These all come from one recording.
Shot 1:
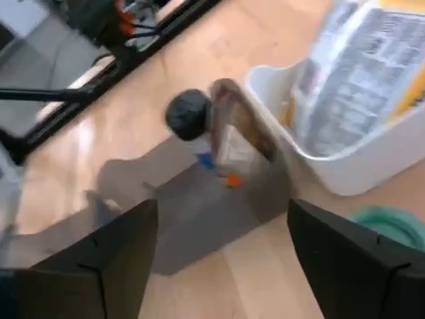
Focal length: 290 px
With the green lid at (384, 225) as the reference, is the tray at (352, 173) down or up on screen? Up
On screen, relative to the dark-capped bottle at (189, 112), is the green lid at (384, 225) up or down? Down
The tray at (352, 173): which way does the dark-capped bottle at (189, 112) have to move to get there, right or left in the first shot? Right
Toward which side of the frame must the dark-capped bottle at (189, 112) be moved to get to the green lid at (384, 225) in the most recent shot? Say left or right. Right
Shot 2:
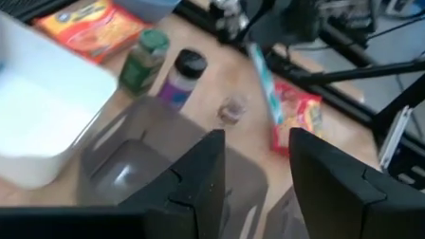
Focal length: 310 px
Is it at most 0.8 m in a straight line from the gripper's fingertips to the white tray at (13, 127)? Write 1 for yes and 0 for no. 1
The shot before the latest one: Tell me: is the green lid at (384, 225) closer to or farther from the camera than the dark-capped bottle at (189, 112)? Closer
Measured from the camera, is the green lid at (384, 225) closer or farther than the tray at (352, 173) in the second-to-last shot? Closer
